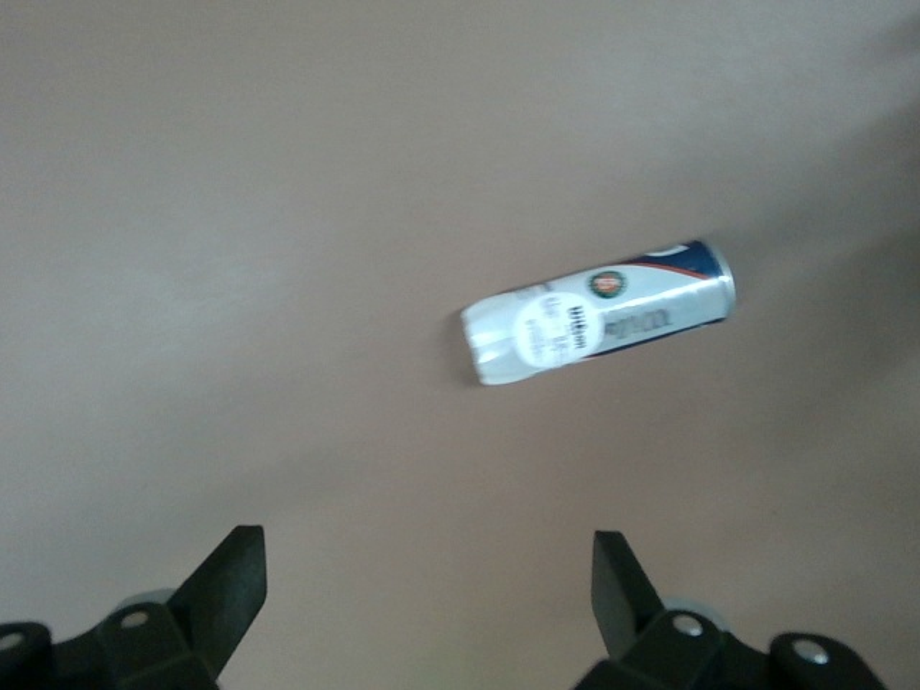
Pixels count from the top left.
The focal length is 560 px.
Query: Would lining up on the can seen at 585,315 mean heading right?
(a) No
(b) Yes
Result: b
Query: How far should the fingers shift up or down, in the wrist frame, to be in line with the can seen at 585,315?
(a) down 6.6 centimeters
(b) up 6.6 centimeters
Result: b
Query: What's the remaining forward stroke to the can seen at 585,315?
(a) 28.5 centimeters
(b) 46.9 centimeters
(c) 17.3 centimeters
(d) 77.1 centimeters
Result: a
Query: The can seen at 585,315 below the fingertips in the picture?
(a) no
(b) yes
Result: a
